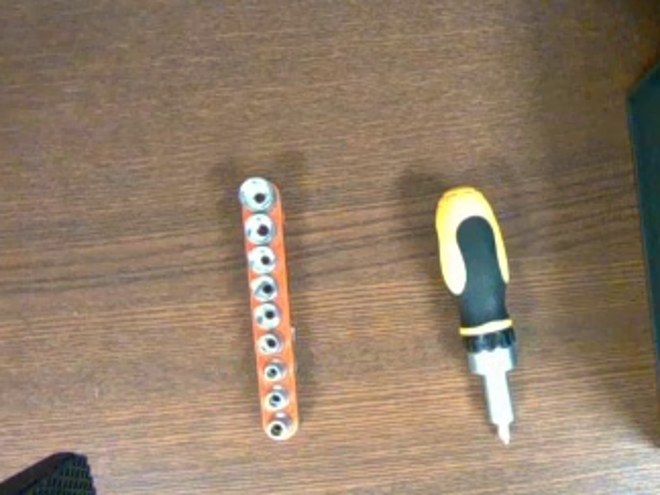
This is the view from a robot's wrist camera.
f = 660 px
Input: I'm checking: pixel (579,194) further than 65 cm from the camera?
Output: no
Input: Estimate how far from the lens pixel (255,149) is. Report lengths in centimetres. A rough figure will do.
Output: approximately 33 cm
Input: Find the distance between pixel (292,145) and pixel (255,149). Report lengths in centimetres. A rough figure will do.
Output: approximately 2 cm
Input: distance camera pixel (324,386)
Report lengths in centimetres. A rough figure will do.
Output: approximately 32 cm
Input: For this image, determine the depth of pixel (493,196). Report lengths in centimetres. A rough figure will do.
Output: approximately 32 cm
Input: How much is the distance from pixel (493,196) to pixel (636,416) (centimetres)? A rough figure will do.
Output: approximately 13 cm
